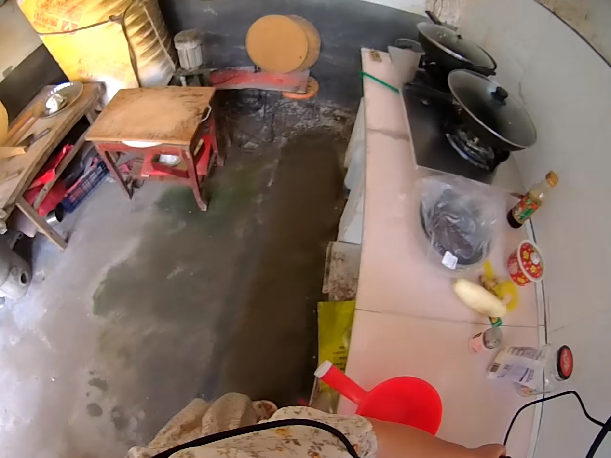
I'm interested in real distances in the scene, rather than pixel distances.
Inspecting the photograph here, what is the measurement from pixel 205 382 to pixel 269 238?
80.0cm

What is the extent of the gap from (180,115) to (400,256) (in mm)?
1060

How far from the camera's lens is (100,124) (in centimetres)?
106.4

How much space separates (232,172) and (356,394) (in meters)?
1.531

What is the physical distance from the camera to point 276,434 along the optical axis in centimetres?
20.7

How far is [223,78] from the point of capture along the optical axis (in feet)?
5.832

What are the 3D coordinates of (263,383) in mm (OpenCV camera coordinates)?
(-163, 685, 1186)

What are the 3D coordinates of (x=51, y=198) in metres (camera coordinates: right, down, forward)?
(-1.347, -0.162, 1.171)

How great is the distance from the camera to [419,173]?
76.5 cm

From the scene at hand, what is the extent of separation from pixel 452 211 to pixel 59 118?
166.3 centimetres

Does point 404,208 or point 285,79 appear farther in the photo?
point 285,79

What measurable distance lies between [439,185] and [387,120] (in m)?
0.420

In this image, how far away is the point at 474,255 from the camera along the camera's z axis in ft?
2.051

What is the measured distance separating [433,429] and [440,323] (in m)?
0.246

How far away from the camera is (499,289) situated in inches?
27.08

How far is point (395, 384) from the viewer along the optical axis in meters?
0.486

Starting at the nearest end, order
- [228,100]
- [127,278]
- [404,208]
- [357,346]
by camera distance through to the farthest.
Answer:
[357,346], [404,208], [127,278], [228,100]

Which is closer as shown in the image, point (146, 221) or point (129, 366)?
point (129, 366)

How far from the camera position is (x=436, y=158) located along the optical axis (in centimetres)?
105.4

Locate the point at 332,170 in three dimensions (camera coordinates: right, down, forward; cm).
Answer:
(16.8, -35.1, 179.1)

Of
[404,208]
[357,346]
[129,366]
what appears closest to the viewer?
[357,346]

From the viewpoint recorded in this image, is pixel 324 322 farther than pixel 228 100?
No

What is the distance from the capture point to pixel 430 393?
1.538ft
